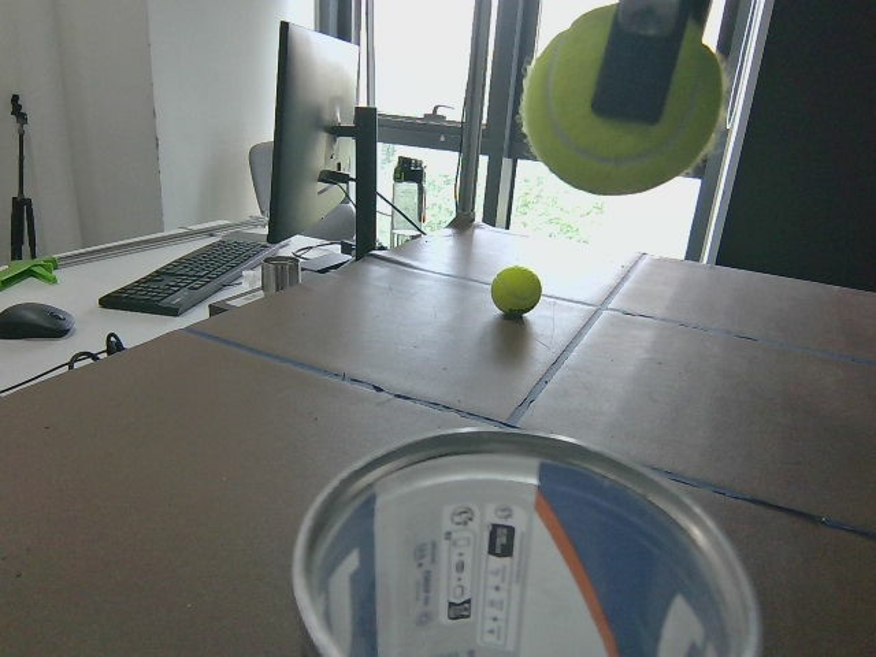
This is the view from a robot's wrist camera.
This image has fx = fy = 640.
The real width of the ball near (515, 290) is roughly 0.06 m.
